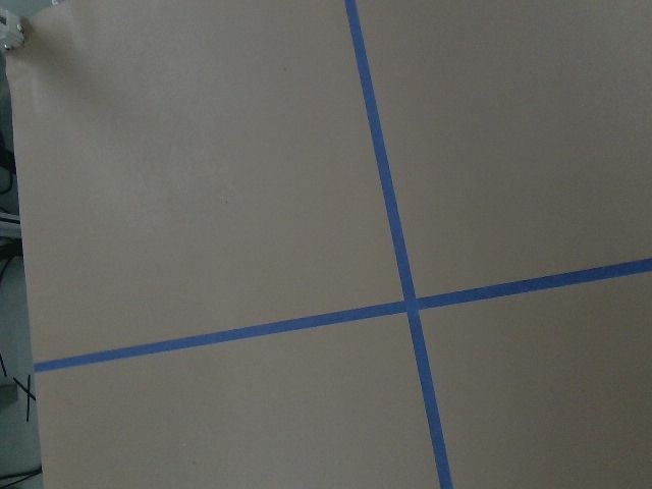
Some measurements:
farther from viewpoint pixel 50,456 vs pixel 514,106 - pixel 50,456
farther from viewpoint pixel 586,318 vs pixel 174,454 - pixel 174,454
farther from viewpoint pixel 564,411 vs pixel 241,148 - pixel 241,148
depth of pixel 83,379 - 0.479 meters
